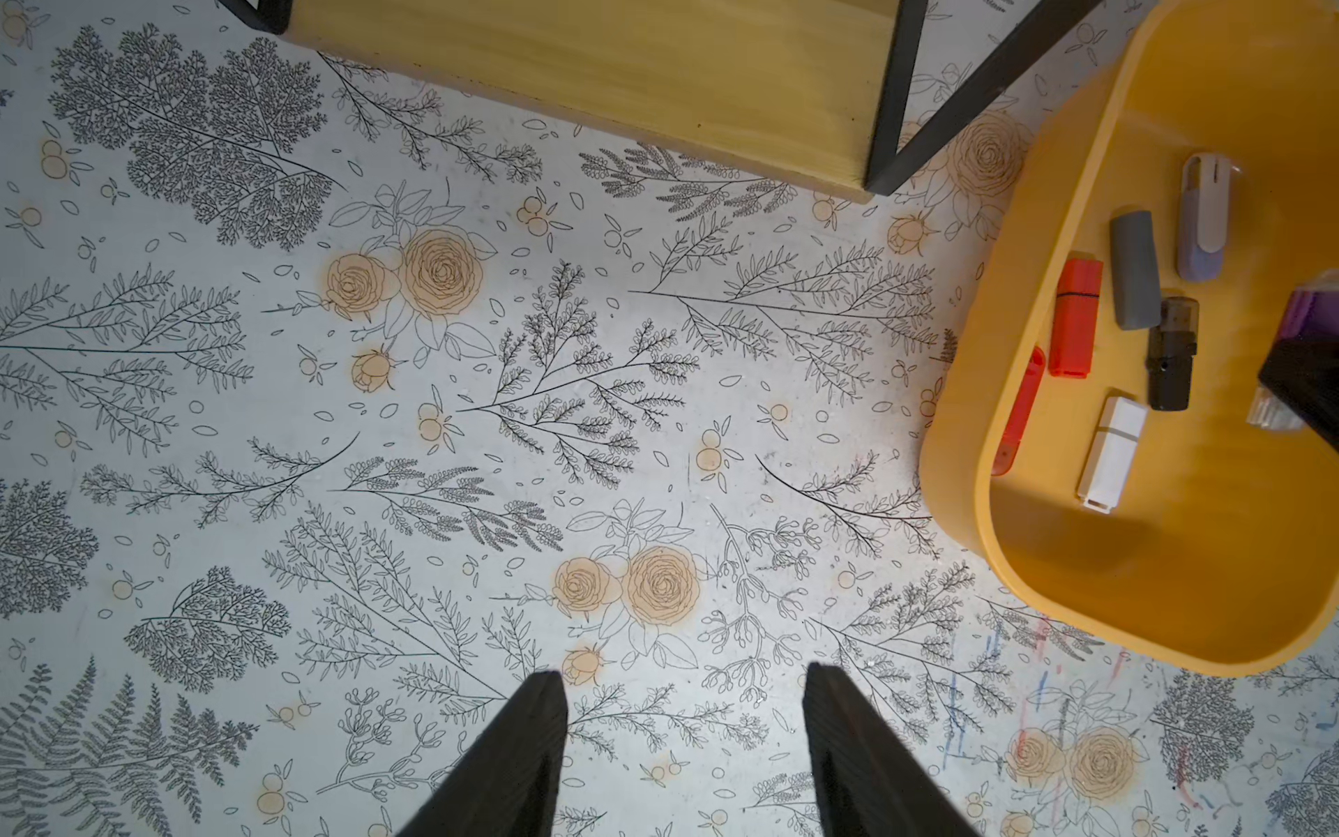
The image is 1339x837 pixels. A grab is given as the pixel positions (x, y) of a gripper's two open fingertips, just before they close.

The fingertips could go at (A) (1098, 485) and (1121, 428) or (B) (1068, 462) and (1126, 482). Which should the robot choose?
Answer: B

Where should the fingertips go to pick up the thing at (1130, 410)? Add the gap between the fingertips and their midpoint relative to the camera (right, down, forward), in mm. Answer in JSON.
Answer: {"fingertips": [[1070, 442], [1136, 466]], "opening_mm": 39, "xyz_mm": [222, 17, 245]}

